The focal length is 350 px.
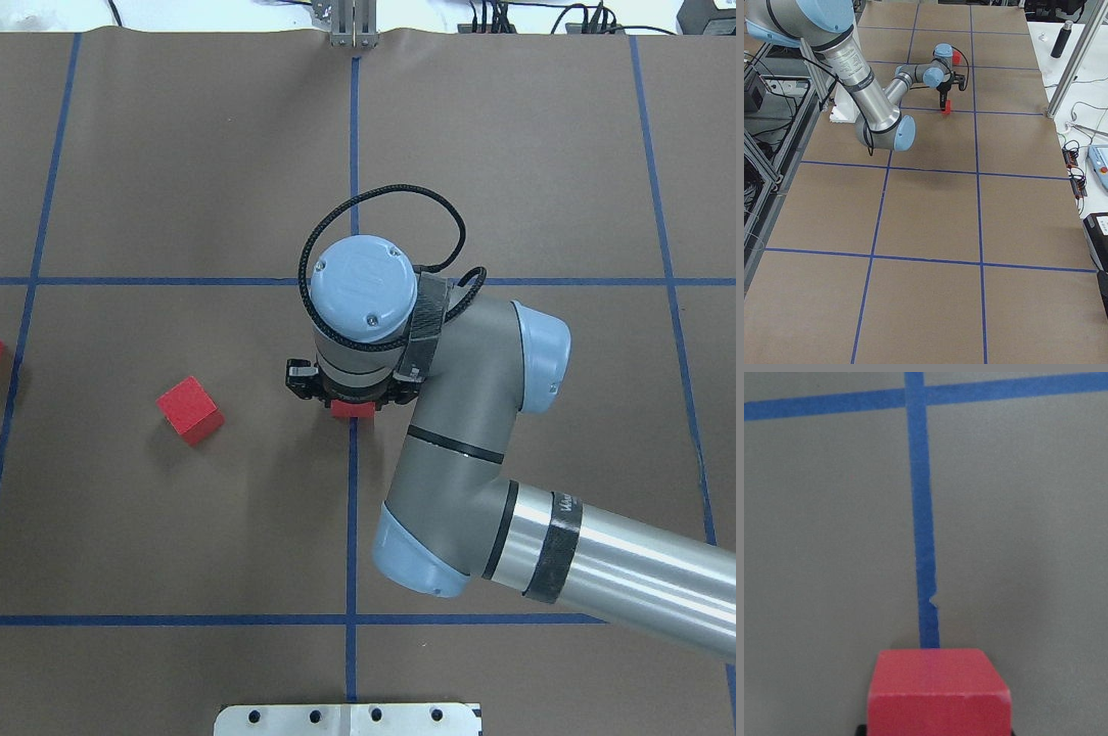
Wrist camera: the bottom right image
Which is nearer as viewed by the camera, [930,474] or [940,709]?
[940,709]

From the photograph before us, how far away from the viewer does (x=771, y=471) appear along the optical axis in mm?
178

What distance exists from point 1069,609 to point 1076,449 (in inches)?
3.14

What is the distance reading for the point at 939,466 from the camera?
0.18 m

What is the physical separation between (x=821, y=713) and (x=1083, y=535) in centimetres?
16.0

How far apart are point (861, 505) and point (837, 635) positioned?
0.223 ft

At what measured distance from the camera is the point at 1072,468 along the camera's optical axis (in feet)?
0.59

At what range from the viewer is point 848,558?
0.582ft

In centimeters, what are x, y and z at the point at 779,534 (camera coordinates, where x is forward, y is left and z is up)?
(17.7, 7.6, 1.0)

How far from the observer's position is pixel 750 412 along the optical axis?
0.18 meters

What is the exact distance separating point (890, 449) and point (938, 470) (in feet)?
0.09

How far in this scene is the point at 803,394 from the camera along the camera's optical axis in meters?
0.18

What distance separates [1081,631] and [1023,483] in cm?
7.9

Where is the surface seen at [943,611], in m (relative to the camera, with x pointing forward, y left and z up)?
(0.178, -0.009, -0.029)

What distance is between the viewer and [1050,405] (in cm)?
18.0

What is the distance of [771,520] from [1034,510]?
13.4 cm

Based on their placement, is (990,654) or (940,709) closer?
(940,709)

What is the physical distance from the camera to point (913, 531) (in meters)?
0.18

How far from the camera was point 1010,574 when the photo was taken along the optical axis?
17.9 centimetres

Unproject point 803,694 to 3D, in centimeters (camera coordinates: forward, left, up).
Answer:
(17.6, 6.3, -7.2)
